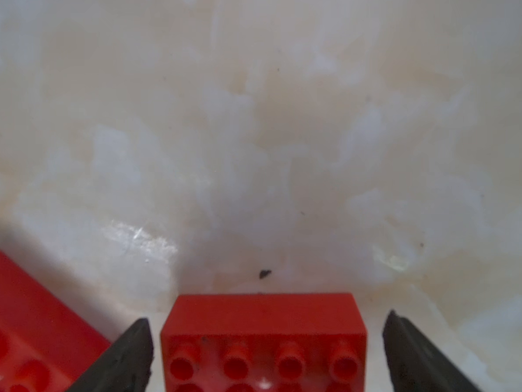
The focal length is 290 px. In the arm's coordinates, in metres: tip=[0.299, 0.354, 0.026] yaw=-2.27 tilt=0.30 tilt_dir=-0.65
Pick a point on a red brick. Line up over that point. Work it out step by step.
Red brick: pixel (264, 357)
Spot straight below the gripper: (273, 342)
Gap right in the image ≈ -0.003 m
Gap up in the image ≈ 0.000 m
Image right, in the arm's axes = (cos(yaw), sin(yaw)) = (cos(-2.27), sin(-2.27)) = (-0.644, -0.765)
Image up, in the arm's axes = (-sin(yaw), cos(yaw)) = (0.765, -0.644)
Move = gap right × image right + gap up × image up = -0.003 × (-0.644, -0.765) + 0.000 × (0.765, -0.644) = (0.002, 0.002) m
Goal = tip + move = (0.299, 0.354) + (0.002, 0.002) = (0.301, 0.356) m
Length of the move = √(0.002² + 0.002²) = 0.003 m
Already lined up (within 0.02 m)? 0.003 < 0.02, so yes
